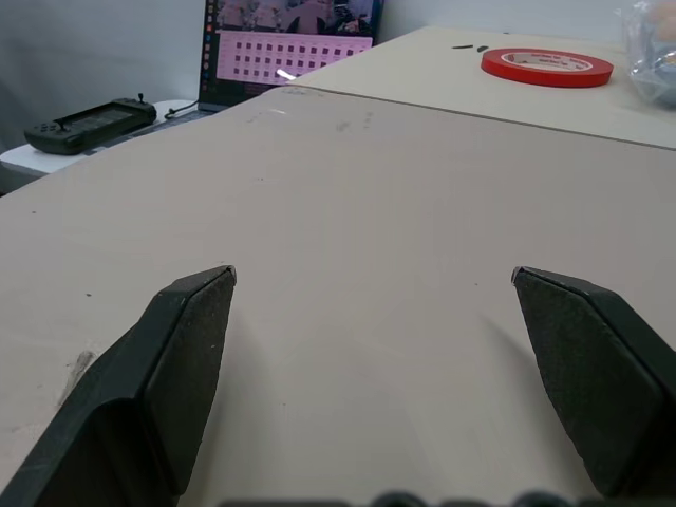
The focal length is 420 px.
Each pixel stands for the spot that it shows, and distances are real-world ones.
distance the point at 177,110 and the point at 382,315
About 84.2 cm.
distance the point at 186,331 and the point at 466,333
About 8.0 cm.
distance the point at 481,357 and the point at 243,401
About 6.3 cm.
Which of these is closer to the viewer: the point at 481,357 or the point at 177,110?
The point at 481,357.
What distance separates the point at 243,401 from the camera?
About 10.1 cm.
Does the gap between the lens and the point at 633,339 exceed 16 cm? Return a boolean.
False
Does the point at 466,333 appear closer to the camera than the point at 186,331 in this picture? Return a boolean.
False
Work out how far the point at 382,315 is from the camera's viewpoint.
About 12.6 cm.
